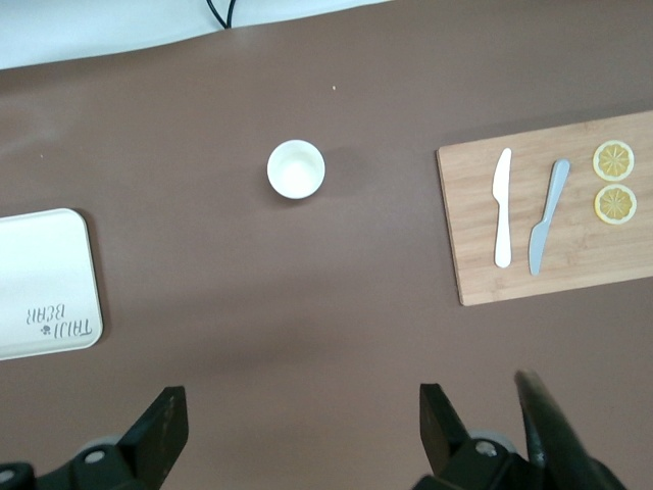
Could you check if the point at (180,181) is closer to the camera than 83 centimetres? yes
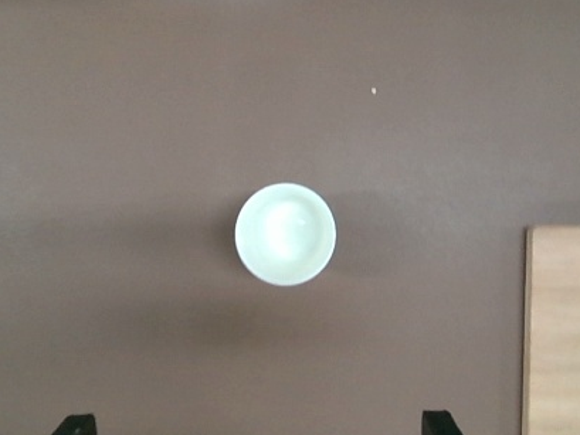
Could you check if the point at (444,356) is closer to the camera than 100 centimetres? yes
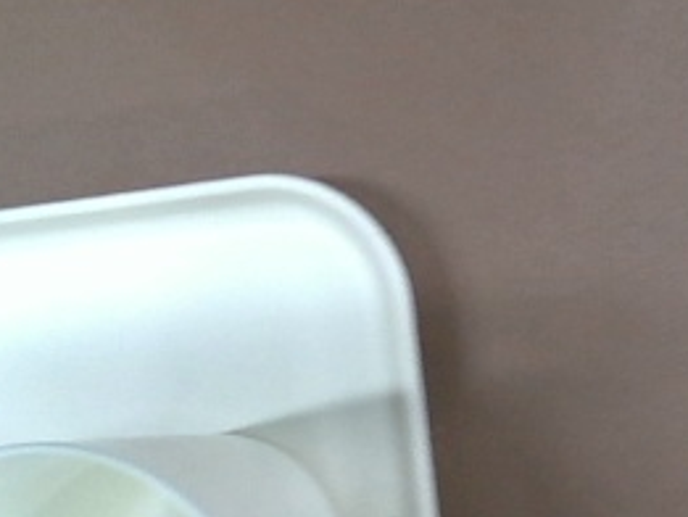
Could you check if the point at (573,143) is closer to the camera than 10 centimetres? no
